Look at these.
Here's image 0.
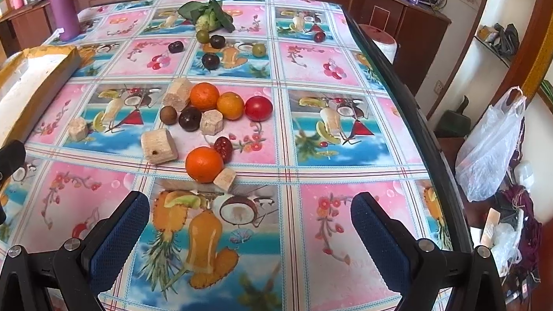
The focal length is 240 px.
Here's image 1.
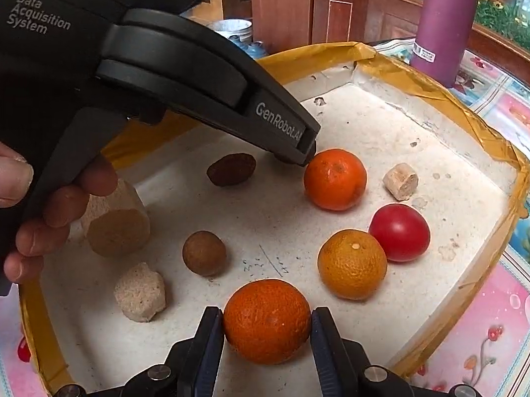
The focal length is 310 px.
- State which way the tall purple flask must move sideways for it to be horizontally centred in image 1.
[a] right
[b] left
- b
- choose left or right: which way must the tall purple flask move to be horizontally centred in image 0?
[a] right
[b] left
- a
